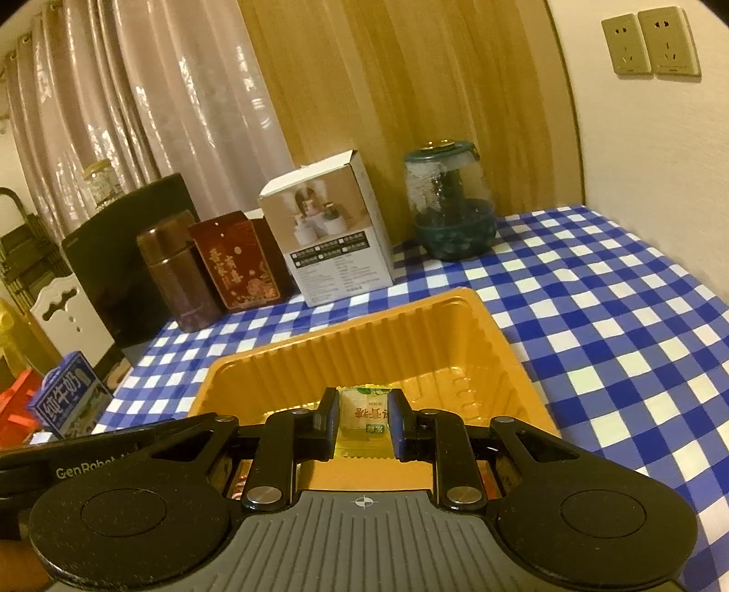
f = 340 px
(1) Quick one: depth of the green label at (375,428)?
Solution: 13.2 centimetres
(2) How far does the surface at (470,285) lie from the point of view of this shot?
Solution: 42.3 centimetres
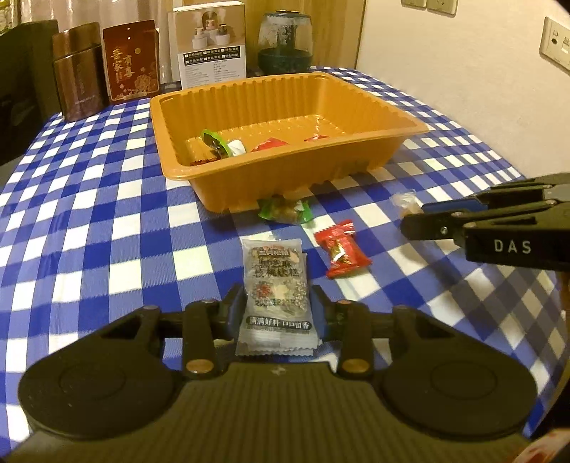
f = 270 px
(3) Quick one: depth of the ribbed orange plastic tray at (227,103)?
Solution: 33.1 centimetres
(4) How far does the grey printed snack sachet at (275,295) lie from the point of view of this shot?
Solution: 14.6 centimetres
